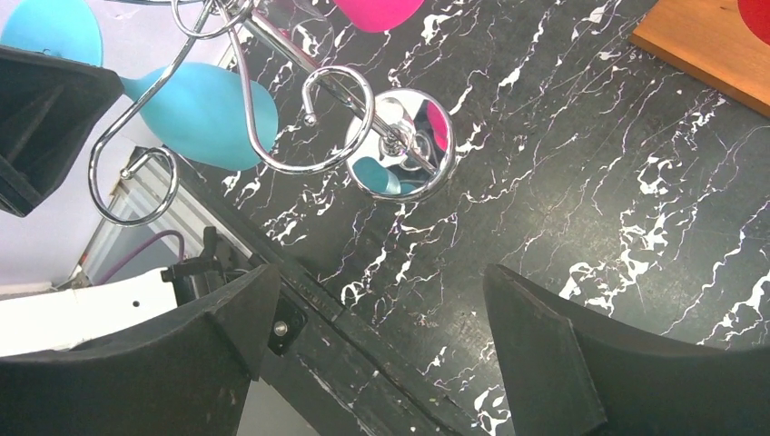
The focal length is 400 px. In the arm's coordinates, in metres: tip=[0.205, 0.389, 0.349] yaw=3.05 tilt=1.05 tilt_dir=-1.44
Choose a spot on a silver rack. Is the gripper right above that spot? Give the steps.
Silver rack: at (409, 152)
Where the gripper would land: (478, 271)
Gap right in the picture ≈ -0.070 m
Gap up in the picture ≈ 0.142 m
Picture right, in the arm's axes = (cos(yaw), sin(yaw)) = (cos(3.05), sin(3.05)) = (-0.996, 0.091)
Picture up, in the arm's axes = (-sin(yaw), cos(yaw)) = (-0.091, -0.996)
Move = gap right × picture right + gap up × picture up = -0.070 × (-0.996, 0.091) + 0.142 × (-0.091, -0.996) = (0.057, -0.148) m
New position = tip + move = (0.205, 0.389) + (0.057, -0.148) = (0.262, 0.241) m
Length of the move = √(0.057² + (-0.148)²) = 0.159 m
Lined up (within 0.02 m)? 0.159 ≥ 0.02, so no
